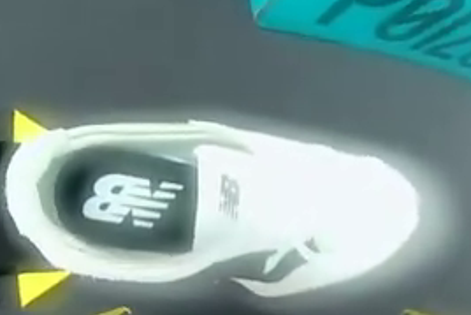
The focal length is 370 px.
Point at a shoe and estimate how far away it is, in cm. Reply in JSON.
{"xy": [180, 199], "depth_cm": 22.9}
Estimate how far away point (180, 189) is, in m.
0.230
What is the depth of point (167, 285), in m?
0.253
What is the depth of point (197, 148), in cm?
19.1
